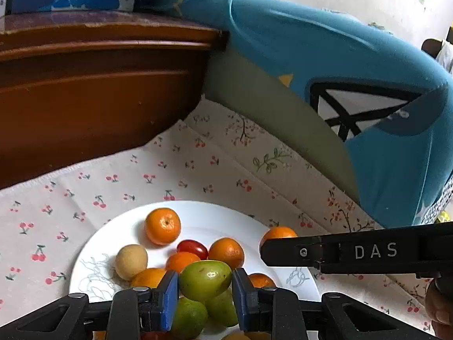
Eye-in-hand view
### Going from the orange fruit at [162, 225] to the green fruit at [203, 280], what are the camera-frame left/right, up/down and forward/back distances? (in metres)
right by 0.037 m, then down by 0.020 m, then back by 0.106 m

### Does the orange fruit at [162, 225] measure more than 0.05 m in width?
no

